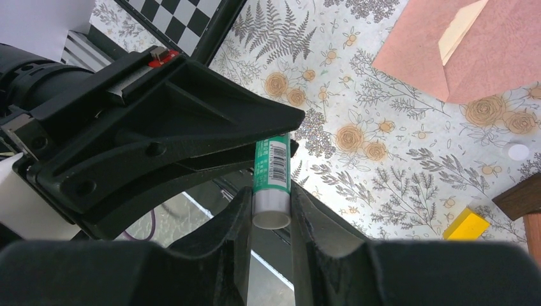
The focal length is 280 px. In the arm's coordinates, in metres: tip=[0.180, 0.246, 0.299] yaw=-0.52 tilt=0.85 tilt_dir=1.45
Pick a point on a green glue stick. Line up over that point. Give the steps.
Green glue stick: pixel (271, 204)
Going straight down, the gripper lands at: (353, 148)
Gap right in the image ≈ 0.011 m, ignoring height (the point only appears left of the landing spot because of the viewpoint)
Gap up in the image ≈ -0.001 m
Image right, in the arm's axes = (cos(yaw), sin(yaw)) = (cos(-0.52), sin(-0.52)) = (0.868, -0.497)
Image up, in the arm's axes = (-sin(yaw), cos(yaw)) = (0.497, 0.868)
Move = gap right × image right + gap up × image up = 0.011 × (0.868, -0.497) + (-0.001) × (0.497, 0.868) = (0.009, -0.006) m
Goal = tip + move = (0.180, 0.246) + (0.009, -0.006) = (0.189, 0.240) m
Length of the move = √(0.009² + (-0.006)²) = 0.011 m
Already lined up (within 0.02 m)? 0.011 < 0.02, so yes
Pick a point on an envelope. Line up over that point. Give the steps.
Envelope: pixel (492, 65)
Going straight down, the gripper lands at: (353, 148)
Gap right in the image ≈ 0.165 m
Gap up in the image ≈ 0.107 m
Image right, in the arm's axes = (cos(yaw), sin(yaw)) = (cos(-0.52), sin(-0.52)) = (0.868, -0.497)
Image up, in the arm's axes = (-sin(yaw), cos(yaw)) = (0.497, 0.868)
Move = gap right × image right + gap up × image up = 0.165 × (0.868, -0.497) + 0.107 × (0.497, 0.868) = (0.196, 0.011) m
Goal = tip + move = (0.180, 0.246) + (0.196, 0.011) = (0.376, 0.257) m
Length of the move = √(0.196² + 0.011²) = 0.196 m
Already lined up (within 0.02 m)? 0.196 ≥ 0.02, so no
